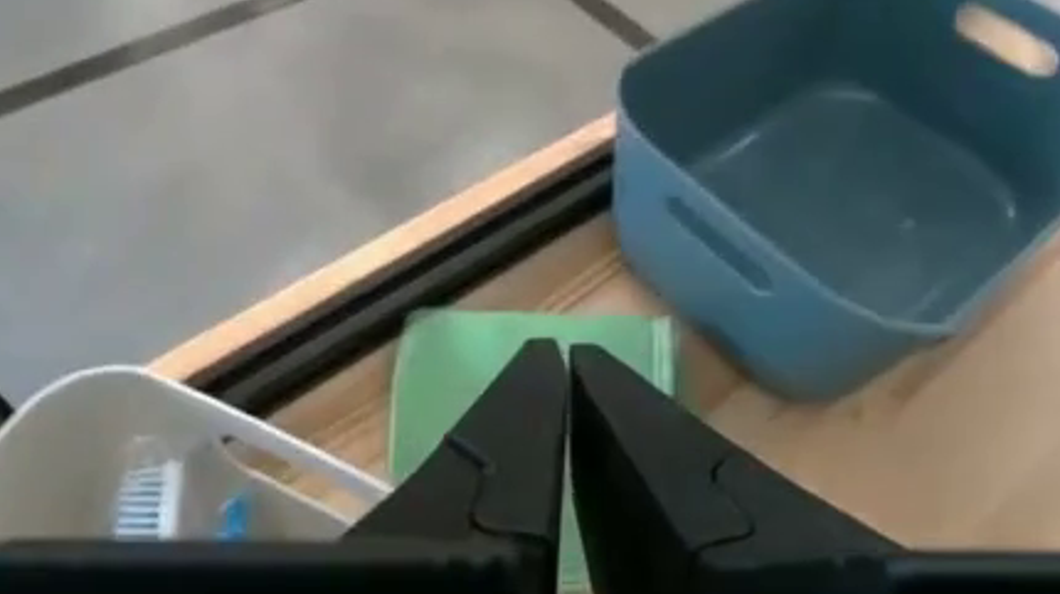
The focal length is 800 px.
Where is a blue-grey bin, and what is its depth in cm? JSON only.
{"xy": [859, 163], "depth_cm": 37.4}
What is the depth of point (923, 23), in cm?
36.8
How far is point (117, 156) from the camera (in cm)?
147.0
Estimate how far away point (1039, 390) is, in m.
0.311
